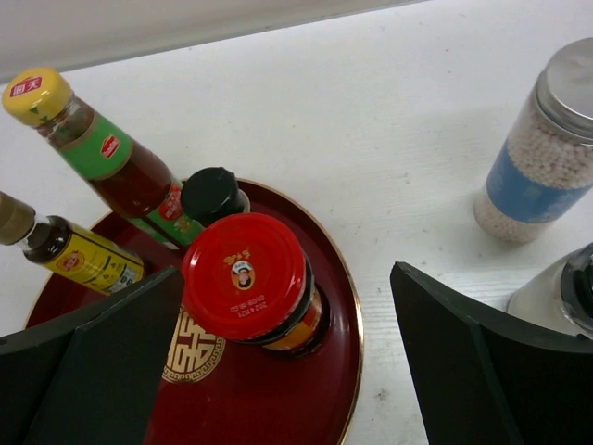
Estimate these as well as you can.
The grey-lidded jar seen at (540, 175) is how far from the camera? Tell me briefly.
216mm or so.
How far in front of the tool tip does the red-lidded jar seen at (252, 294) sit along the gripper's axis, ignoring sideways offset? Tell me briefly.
Roughly 7mm.
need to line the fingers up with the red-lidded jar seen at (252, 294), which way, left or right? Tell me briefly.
Looks like left.
